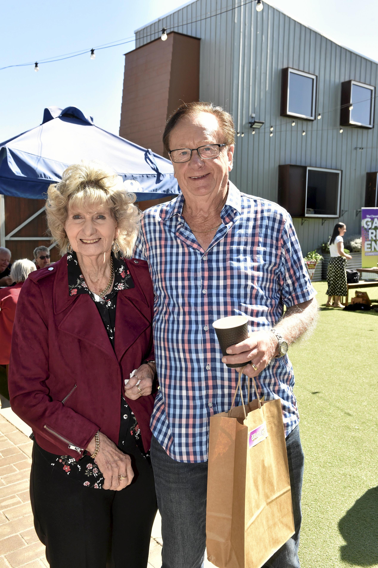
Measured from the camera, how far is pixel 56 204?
6.05ft

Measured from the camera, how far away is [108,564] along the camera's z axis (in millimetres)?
1839

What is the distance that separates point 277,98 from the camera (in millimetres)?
13164

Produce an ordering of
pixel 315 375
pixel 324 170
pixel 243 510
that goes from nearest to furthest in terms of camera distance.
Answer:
pixel 243 510, pixel 315 375, pixel 324 170

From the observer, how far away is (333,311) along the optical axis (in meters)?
9.46

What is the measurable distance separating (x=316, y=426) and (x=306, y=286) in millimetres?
2633

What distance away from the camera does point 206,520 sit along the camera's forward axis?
4.90 feet

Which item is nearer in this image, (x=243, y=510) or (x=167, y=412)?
(x=243, y=510)

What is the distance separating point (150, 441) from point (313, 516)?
62.6 inches

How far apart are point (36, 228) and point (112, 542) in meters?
9.33

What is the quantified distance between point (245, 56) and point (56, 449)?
12909 mm

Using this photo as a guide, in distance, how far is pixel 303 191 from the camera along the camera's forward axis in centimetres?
1348

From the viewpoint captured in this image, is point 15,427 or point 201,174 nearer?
point 201,174

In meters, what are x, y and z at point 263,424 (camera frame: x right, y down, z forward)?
(0.25, 0.48, 1.45)

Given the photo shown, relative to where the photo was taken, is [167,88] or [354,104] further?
[354,104]

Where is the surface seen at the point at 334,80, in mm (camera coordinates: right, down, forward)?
(4944, -6943, 14555)

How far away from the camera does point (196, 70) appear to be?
501 inches

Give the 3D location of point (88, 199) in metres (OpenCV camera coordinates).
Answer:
(-0.42, -0.35, 1.79)

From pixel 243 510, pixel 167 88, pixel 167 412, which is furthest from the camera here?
pixel 167 88

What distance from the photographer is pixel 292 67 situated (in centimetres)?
1320

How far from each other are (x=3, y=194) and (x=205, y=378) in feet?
9.24

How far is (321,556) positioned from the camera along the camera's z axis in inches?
94.1

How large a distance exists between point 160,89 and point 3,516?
38.9ft
